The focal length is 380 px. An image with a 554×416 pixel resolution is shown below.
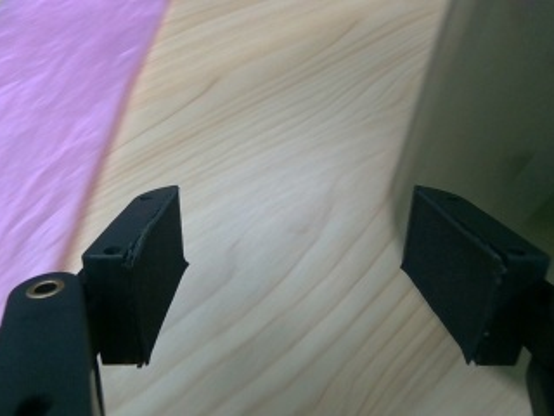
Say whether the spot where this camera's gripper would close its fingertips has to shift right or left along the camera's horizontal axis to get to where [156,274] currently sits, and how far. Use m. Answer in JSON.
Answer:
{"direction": "left", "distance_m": 0.029}

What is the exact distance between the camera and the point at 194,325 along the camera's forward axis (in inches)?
5.41

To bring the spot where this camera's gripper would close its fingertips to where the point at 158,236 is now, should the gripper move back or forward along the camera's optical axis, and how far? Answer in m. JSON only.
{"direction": "back", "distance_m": 0.021}

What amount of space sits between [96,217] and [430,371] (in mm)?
145

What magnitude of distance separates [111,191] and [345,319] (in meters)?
0.115

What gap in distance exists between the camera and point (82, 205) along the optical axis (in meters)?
0.163

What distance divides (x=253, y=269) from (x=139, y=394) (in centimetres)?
5.9

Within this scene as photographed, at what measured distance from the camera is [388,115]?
20.4 cm

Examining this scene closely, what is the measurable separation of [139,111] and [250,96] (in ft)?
0.198

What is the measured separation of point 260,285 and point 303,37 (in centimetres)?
17.2

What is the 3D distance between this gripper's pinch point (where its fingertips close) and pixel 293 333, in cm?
5.9

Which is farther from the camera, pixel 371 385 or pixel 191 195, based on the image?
pixel 191 195

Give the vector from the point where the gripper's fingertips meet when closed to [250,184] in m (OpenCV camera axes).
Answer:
(-0.014, -0.006, 0.066)

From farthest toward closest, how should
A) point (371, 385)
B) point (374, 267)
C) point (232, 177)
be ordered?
point (232, 177)
point (374, 267)
point (371, 385)

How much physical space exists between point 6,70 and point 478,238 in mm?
258

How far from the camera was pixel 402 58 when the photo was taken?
0.768 ft

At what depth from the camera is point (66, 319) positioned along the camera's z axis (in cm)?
6.0

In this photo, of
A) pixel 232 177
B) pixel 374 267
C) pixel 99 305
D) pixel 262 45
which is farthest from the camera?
pixel 262 45

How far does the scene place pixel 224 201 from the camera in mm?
168

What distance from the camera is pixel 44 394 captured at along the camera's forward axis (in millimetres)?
47

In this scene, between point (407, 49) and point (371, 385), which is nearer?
point (371, 385)

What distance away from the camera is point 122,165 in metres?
0.177

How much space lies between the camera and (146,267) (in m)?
0.078

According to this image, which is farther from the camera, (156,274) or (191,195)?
(191,195)

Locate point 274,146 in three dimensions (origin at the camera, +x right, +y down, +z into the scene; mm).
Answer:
(-2, -31, 187)

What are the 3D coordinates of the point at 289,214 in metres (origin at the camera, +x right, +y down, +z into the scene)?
(0.005, 0.003, 0.166)

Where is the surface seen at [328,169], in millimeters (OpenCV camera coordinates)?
(24, -19, 181)
